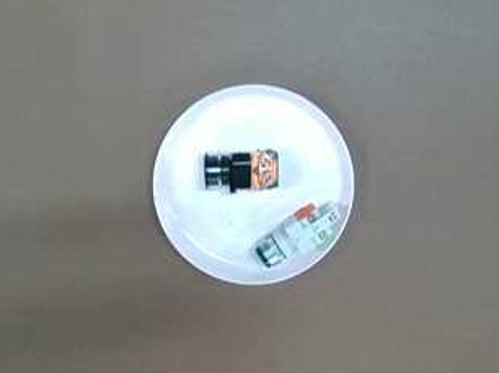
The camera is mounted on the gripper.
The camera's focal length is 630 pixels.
> I'd like the distance from the camera to the plate located at (201, 230). Use cm. No need to be exact. Answer in JSON.
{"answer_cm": 60}
> Determine the physical width of the plate located at (201, 230). Use cm. No need to be exact. Answer in JSON.
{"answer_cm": 19}
